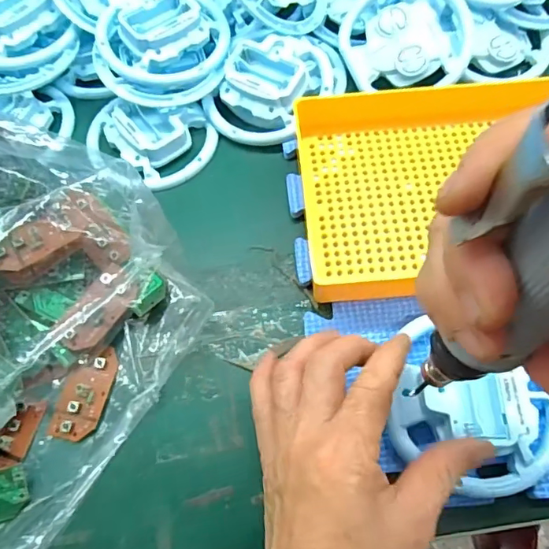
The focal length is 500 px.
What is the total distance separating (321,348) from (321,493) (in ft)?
0.239

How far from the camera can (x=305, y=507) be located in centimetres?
22.0

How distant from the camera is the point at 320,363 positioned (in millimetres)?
252

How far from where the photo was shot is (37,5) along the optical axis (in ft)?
1.368

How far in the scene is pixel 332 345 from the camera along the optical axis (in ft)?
0.858

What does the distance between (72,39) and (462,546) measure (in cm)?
106.1

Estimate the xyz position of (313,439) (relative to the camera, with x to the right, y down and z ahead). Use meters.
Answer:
(0.018, 0.076, 0.231)

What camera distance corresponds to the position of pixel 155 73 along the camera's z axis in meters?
0.395

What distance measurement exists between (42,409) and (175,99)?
0.246 m

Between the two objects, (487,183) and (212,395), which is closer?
(487,183)

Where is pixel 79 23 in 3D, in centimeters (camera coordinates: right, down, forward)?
(-16.2, -20.8, 41.5)

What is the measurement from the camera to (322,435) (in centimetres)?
23.0

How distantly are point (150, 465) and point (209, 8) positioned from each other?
0.362 meters

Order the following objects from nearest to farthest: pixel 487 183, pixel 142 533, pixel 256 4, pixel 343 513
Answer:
pixel 487 183 < pixel 343 513 < pixel 142 533 < pixel 256 4

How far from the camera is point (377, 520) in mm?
216

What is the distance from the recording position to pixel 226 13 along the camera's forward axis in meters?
0.436

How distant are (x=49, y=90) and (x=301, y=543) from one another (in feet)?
1.337

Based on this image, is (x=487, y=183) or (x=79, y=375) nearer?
(x=487, y=183)

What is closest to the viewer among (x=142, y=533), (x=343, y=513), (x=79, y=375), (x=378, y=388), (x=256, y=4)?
(x=343, y=513)

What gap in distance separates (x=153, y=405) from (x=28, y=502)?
0.090 meters

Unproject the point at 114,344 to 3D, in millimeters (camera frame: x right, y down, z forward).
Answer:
(-106, 46, 329)

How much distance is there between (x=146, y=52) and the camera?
389 mm

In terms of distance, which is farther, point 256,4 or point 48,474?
point 256,4
